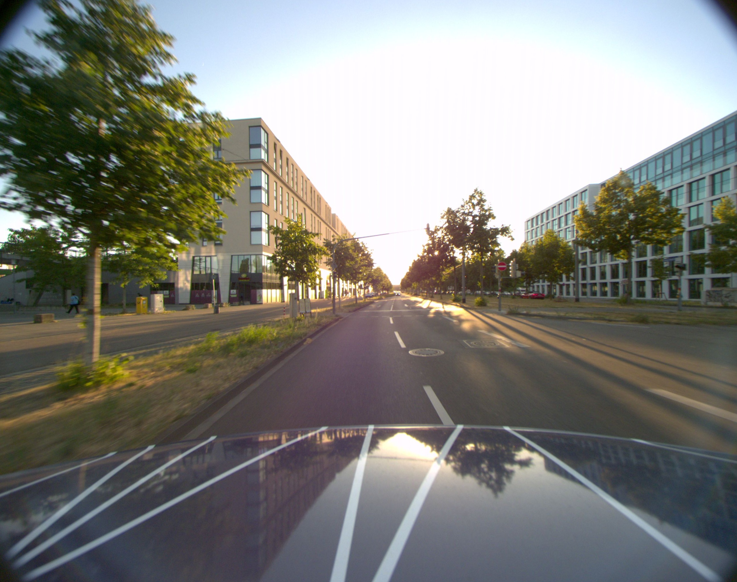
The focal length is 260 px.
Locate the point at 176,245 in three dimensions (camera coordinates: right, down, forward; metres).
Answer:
(-2.87, -0.68, 3.98)

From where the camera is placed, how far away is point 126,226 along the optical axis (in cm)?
396

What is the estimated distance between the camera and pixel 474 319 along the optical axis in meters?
14.2

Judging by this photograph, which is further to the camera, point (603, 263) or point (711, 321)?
point (603, 263)

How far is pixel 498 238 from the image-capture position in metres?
20.4

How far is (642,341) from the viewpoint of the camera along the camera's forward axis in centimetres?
749

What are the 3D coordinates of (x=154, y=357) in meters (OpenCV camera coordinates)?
(-6.15, 1.93, 7.62)

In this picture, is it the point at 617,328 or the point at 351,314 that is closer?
the point at 617,328

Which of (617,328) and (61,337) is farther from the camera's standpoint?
(61,337)

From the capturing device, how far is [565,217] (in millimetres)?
64240

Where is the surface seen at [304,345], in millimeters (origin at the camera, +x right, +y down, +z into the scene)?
(-1981, 1713, 8222)

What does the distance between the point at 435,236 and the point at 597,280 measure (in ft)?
153

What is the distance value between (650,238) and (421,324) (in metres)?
19.8

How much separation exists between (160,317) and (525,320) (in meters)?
23.4

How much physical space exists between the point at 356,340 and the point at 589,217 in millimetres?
23087

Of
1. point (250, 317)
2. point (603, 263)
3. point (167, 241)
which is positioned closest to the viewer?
point (167, 241)

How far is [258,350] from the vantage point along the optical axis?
7.16 meters

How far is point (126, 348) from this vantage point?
361 inches

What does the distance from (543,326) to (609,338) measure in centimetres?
291

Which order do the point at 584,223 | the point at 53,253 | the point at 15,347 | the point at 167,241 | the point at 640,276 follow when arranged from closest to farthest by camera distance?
1. the point at 167,241
2. the point at 15,347
3. the point at 584,223
4. the point at 53,253
5. the point at 640,276

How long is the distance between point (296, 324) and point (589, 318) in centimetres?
1357

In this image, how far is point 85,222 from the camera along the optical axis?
4.20 meters

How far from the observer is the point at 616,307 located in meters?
19.6
